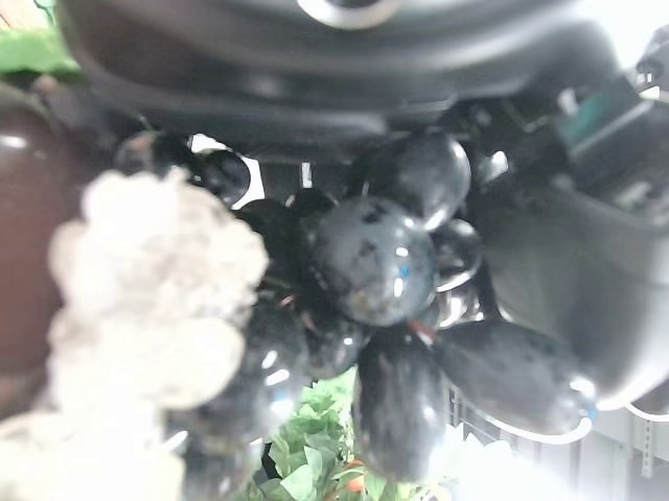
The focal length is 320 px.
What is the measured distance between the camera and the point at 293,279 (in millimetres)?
73

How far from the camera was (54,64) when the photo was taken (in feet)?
0.262

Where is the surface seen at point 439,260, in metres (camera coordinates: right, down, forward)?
(0.020, 0.000, 0.073)

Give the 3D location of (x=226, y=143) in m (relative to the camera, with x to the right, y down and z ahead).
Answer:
(-0.026, -0.023, 0.065)

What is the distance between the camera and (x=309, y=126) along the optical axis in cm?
5.9

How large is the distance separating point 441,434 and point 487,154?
6.5 centimetres

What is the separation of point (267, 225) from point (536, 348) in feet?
0.214

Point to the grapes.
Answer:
(376, 261)

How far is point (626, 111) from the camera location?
2.19 inches

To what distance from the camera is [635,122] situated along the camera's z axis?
55 mm

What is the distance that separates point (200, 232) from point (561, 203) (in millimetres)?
69

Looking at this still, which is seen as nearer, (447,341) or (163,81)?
(163,81)

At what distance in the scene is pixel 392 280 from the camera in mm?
61

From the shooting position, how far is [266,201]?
8.4 cm

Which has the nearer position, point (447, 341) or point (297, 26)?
point (297, 26)

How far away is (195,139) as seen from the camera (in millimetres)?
79
